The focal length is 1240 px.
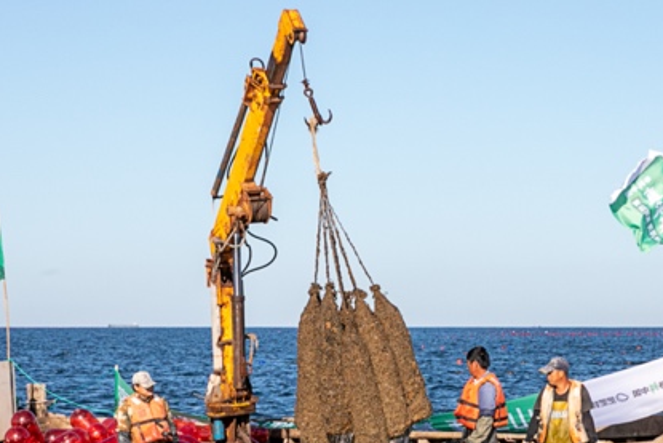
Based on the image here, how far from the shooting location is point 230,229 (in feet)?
55.1

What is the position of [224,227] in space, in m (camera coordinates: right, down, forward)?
(-1.46, 0.10, 17.01)

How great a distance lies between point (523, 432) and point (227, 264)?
5.09m

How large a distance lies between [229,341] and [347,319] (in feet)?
7.67

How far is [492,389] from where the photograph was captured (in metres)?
15.7

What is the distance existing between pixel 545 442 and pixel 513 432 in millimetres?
2816

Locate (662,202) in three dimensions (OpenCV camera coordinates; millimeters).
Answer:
(4435, -255, 16575)

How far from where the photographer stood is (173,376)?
5922 centimetres

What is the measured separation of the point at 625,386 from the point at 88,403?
977 inches

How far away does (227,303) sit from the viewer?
17268 millimetres

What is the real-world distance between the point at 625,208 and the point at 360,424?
5015 millimetres

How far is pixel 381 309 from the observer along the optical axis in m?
14.9

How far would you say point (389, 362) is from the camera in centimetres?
1458

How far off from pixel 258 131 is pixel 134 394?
3922mm

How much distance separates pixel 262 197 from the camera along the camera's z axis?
16951 mm

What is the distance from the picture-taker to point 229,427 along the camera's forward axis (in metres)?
16.3

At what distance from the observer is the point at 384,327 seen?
1475 centimetres

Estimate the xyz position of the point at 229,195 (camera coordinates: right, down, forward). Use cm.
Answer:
(-140, -34, 1720)
